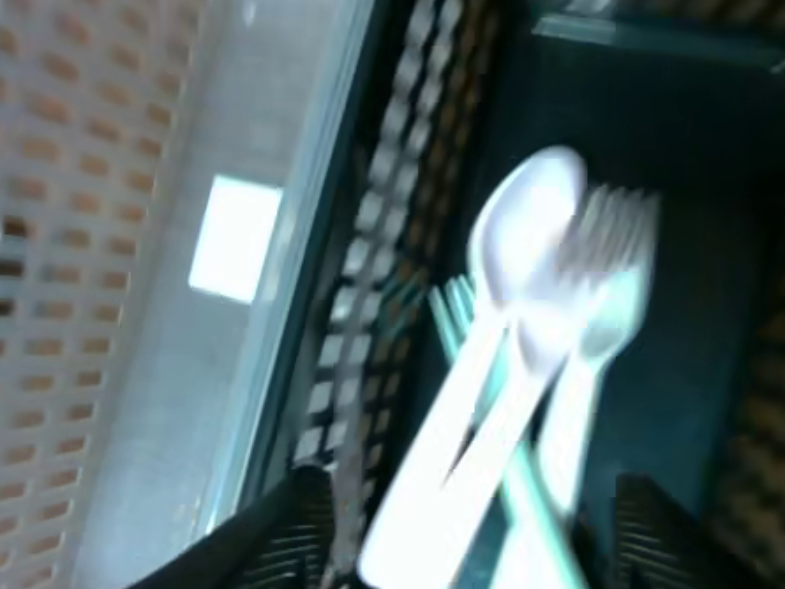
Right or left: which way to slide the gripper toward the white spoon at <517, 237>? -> Right, as far as I can tell.
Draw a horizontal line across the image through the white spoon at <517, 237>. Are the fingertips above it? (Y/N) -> N.
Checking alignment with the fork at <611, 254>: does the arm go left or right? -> It's right for the fork at <611, 254>.
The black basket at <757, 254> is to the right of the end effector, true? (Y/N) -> Y
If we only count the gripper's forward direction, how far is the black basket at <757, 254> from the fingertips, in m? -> 0.10 m forward.
